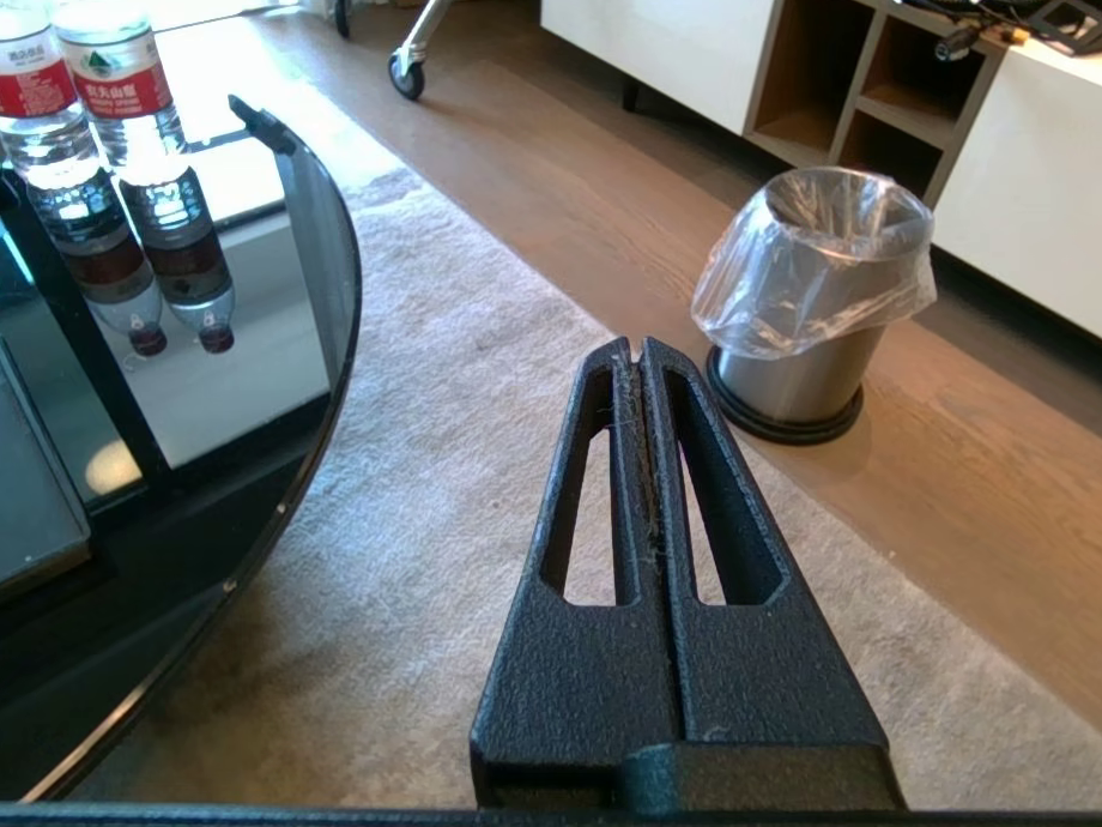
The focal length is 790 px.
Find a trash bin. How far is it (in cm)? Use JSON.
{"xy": [815, 277], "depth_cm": 86.1}
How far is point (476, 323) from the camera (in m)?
1.191
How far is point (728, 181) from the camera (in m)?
1.527
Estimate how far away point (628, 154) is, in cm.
156.8
